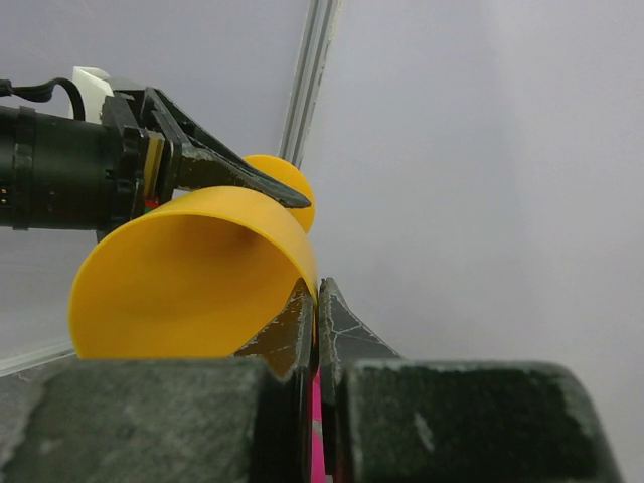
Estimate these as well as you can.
the surface at (553, 293) / the surface at (229, 331) distance = 15.1 inches
the surface at (139, 202) compared to the surface at (337, 311), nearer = the surface at (337, 311)
depth at the surface at (229, 331) = 6.7 inches
the surface at (553, 293) distance to camera = 16.5 inches
the surface at (593, 442) depth (from camera) = 1.2 inches
closer to camera (the surface at (621, 364) vs the surface at (124, 290)) = the surface at (124, 290)
the surface at (337, 311)–the surface at (621, 364) distance = 16.3 inches
